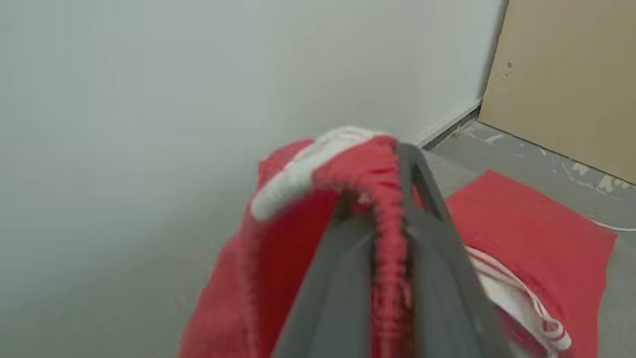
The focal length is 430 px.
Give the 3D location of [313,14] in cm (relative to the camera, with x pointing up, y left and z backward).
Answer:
(24.0, 0.6, -61.3)

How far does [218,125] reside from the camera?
59.5cm

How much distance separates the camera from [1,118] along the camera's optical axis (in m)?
0.410

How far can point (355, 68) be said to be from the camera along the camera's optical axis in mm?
729

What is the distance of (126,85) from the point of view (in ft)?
1.580

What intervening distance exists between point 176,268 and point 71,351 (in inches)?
3.82

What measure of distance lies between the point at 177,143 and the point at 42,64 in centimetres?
17.8

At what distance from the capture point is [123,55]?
464 mm

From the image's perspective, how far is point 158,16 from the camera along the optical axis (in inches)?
18.54

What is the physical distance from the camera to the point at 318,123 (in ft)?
2.382

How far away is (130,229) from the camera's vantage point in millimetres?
567

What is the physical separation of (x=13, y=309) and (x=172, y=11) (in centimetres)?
36.0

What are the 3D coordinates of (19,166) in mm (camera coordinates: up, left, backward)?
(13, 283, -440)

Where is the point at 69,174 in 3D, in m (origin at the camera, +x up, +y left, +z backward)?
(0.006, 0.258, -0.479)

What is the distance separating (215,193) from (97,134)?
193 millimetres

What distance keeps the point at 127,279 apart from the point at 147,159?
198mm

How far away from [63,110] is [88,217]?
0.131m

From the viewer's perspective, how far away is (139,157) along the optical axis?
20.98 inches
